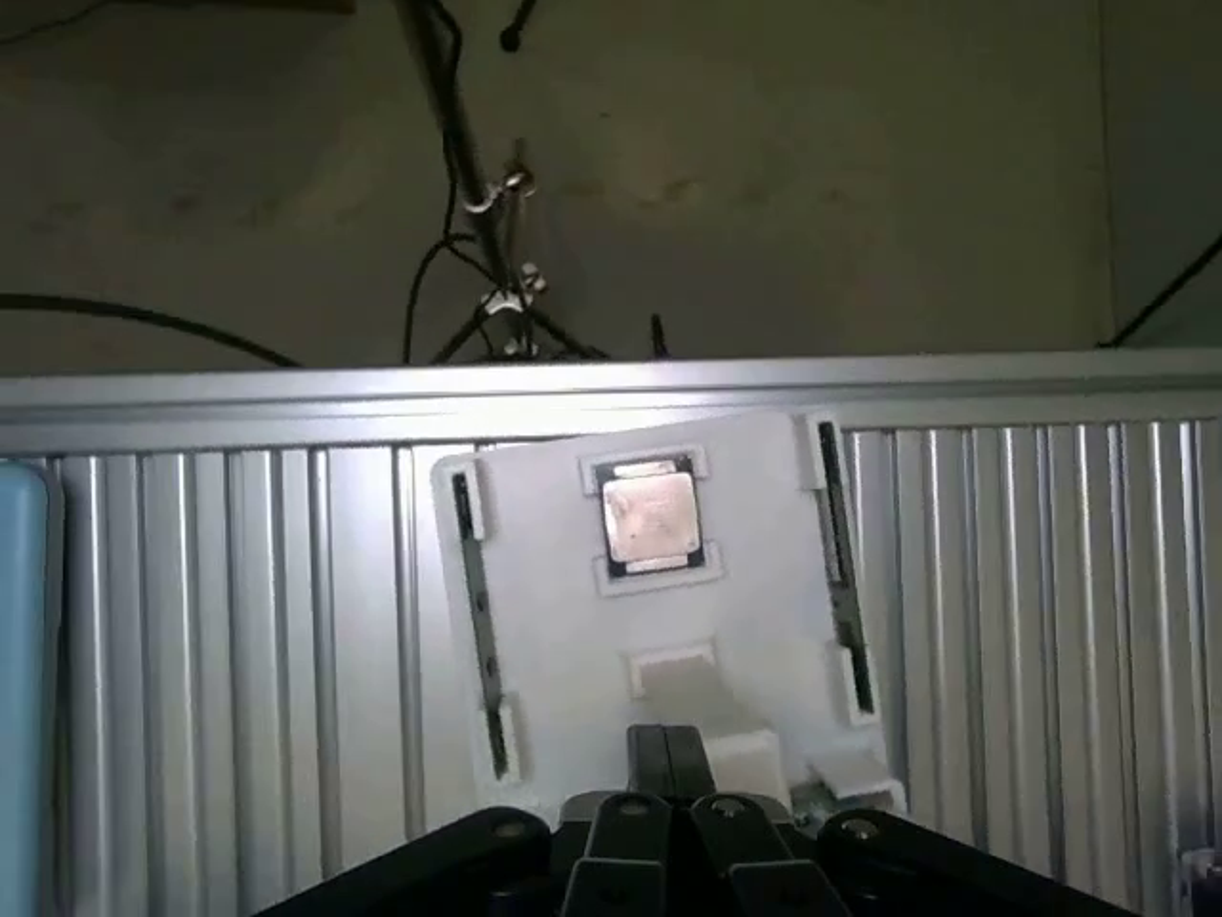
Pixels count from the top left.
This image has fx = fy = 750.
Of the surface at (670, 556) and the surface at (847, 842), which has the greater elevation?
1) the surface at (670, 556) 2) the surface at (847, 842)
2

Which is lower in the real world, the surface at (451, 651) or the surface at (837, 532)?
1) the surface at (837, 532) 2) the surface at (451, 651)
2

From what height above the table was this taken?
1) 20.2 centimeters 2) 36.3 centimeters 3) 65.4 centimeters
2

